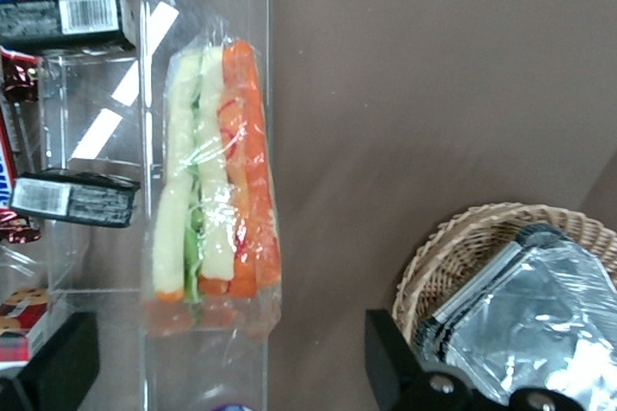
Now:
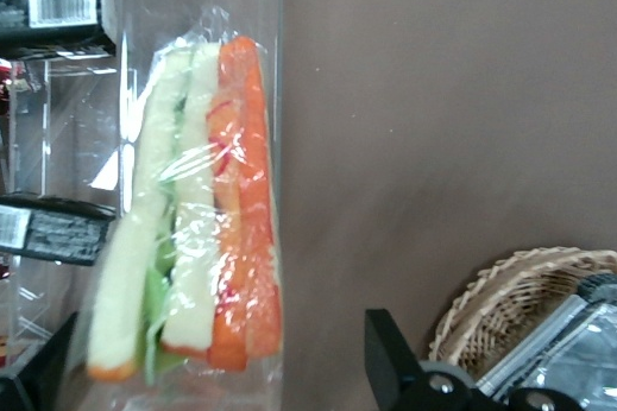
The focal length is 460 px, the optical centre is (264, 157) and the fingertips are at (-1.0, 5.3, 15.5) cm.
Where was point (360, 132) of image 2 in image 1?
[340, 107]
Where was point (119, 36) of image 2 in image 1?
[137, 38]
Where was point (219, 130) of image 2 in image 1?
[228, 122]
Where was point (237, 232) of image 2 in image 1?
[246, 200]
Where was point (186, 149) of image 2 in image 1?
[204, 139]
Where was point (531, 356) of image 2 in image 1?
[477, 291]
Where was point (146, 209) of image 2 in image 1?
[179, 185]
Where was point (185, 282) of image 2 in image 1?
[212, 237]
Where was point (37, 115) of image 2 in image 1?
[58, 100]
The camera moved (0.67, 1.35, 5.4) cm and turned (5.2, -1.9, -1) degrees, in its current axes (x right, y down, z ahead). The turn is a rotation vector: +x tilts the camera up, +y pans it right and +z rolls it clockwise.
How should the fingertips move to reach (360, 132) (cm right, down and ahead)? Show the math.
In image 1: (340, 107)
Lens distortion: small
Without the rotation = (340, 107) rotated by (-5.2, 1.9, 1) degrees = (356, 150)
Parallax in y = 150 − 132 = 18 px
Pixels from centre = 150 − 157 = -7 px
Depth = (focal length × move down − pixels from centre × move ahead) ÷ parallax = (460 × 1.35 − (-7) × 5.4) ÷ 18 = (621 − (-37.8)) ÷ 18 = 658.8 ÷ 18 = 36.6 cm
Right of the camera = (x − centre x) × depth ÷ focal length = (360 − 264) × 36.6 ÷ 460 = 7.6 cm
Down from the camera = (y − centre y) × depth ÷ focal length = (132 − 157) × 36.6 ÷ 460 = -2.0 cm
From the fingertips = (right, down, depth) − fingertips = (7.6, -2.0, 36.6) − (-1.0, 5.3, 15.5) = (8.6, -7.3, 21.1) cm
Between the fingers? no
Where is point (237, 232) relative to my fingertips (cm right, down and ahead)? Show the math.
In image 1: (246, 200)
Lens distortion: small
Without the rotation = (246, 200) rotated by (-5.2, 1.9, 1) degrees = (260, 242)
Parallax in x = 260 − 237 = 23 px
Pixels from centre = 260 − 264 = -4 px
Depth = (focal length × move right − pixels from centre × move ahead) ÷ parallax = (460 × 0.67 − (-4) × 5.4) ÷ 23 = (308.2 − (-21.6)) ÷ 23 = 329.8 ÷ 23 = 14.3 cm
Right of the camera = (x − centre x) × depth ÷ focal length = (237 − 264) × 14.3 ÷ 460 = -0.8 cm
Down from the camera = (y − centre y) × depth ÷ focal length = (232 − 157) × 14.3 ÷ 460 = 2.3 cm
From the fingertips = (right, down, depth) − fingertips = (-0.8, 2.3, 14.3) − (-1.0, 5.3, 15.5) = (0.2, -3.0, -1.2) cm
Between the fingers? no
